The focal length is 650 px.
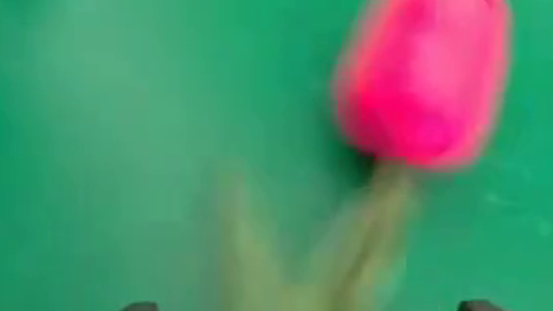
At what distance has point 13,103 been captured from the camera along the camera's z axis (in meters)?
0.168

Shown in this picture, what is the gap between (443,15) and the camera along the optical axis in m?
0.146

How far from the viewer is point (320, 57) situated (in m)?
0.177

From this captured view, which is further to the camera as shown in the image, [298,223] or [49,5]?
[49,5]

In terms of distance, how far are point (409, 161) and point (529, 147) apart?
0.035 meters

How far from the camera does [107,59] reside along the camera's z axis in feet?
0.574

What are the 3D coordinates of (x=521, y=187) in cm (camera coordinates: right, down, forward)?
(5.9, 0.8, 16.0)

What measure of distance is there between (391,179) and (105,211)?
0.226 feet

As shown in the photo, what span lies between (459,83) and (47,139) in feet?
0.326

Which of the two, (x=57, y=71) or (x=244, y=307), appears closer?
(x=244, y=307)

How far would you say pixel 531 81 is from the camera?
0.574 ft

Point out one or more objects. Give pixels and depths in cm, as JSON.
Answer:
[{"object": "red tulip", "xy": [425, 59], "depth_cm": 14.2}]

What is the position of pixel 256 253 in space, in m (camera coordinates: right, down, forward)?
(-0.005, 0.023, 0.150)

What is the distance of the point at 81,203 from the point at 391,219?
0.074 m

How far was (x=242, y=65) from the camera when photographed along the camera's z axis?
0.575 ft

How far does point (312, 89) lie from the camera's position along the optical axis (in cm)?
17.2

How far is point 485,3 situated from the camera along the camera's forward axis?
153mm
